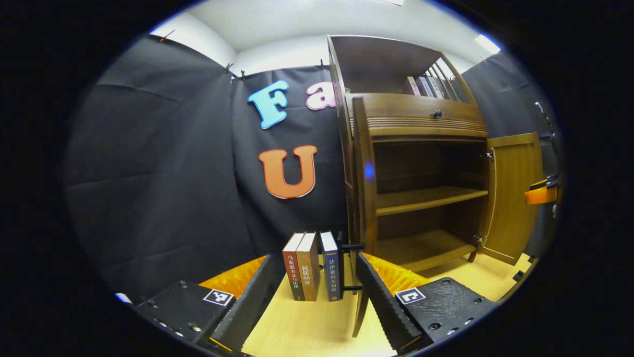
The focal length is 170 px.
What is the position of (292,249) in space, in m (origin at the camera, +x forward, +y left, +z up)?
(0.402, 0.065, -0.211)

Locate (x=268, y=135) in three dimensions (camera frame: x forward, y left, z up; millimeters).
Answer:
(842, 261, 261)

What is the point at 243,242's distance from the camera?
0.728 meters

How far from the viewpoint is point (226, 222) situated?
0.666 m

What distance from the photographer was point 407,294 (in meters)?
0.061

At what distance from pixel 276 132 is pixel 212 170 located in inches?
15.58

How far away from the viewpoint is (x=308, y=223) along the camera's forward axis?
84.6cm

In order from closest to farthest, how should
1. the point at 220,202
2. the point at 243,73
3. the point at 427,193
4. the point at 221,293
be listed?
the point at 221,293
the point at 427,193
the point at 220,202
the point at 243,73

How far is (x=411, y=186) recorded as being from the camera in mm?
712

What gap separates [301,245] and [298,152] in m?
0.551

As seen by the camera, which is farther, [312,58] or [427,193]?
[312,58]

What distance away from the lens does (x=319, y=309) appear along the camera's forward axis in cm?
36.7

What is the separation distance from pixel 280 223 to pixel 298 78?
0.960 meters

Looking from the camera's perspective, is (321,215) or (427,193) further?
(321,215)

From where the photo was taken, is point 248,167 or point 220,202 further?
point 248,167

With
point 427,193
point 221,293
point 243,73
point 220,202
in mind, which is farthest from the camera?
point 243,73

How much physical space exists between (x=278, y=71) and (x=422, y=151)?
985 millimetres

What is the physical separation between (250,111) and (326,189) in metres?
0.671

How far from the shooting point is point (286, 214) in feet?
2.787

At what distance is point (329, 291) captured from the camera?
0.401m

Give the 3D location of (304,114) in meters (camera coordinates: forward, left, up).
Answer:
(0.836, 0.069, 0.388)

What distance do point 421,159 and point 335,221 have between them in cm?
57.1

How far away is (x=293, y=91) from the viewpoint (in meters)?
0.837
